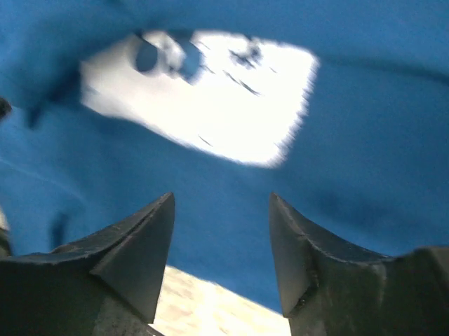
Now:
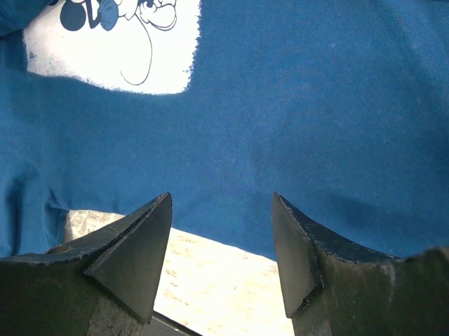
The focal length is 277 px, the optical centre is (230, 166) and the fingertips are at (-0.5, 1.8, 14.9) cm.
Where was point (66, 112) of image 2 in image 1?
[122, 155]
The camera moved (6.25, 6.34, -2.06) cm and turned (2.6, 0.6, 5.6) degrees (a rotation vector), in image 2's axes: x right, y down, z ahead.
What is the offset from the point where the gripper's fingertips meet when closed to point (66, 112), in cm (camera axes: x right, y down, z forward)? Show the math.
Same point in image 1: (122, 155)
Lens distortion: small
With the camera's turn undone = (122, 155) rotated by (-2.6, -0.6, -5.6) degrees = (119, 178)
Disparity in y = 178 - 112 = 66 px
Pixels from centre = 178 - 166 = 12 px
Depth = (focal length * move down - pixels from centre * move ahead) / disparity = (277 * 6.34 - 12 * (-2.06)) / 66 = (1756.18 - (-24.72)) / 66 = 1780.9 / 66 = 27.0 cm
Right of the camera ≈ -16.2 cm
Down from the camera ≈ -5.4 cm
Offset = (right, down, depth) - fingertips = (-16.2, -5.4, 27.0) - (-0.5, 1.8, 14.9) = (-15.7, -7.2, 12.1) cm
Between the fingers? no
